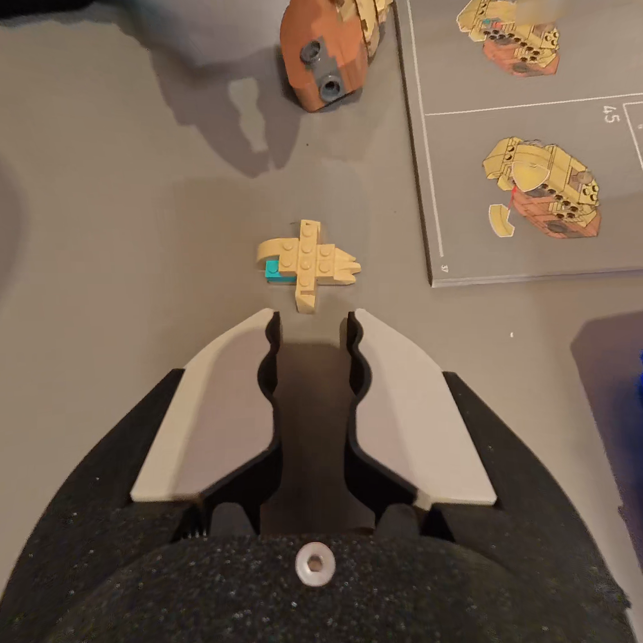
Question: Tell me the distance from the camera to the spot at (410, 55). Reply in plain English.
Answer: In this image, the depth of the spot at (410, 55) is roughly 0.193 m.

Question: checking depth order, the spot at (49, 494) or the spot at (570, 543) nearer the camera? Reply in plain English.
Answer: When the spot at (49, 494) and the spot at (570, 543) are compared by distance to the camera, the closer is the spot at (570, 543).

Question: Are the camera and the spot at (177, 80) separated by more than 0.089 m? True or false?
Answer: True.

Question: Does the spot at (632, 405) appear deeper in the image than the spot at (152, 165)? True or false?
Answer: False.

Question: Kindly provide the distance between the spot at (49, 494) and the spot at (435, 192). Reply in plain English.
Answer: Taking depth into account, the spot at (49, 494) and the spot at (435, 192) are 0.230 m apart.

